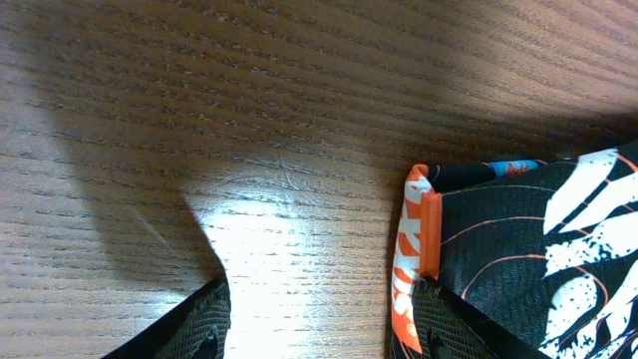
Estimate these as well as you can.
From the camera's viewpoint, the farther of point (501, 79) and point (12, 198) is point (501, 79).
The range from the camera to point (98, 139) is 0.067m.
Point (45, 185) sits 0.068m from the camera.
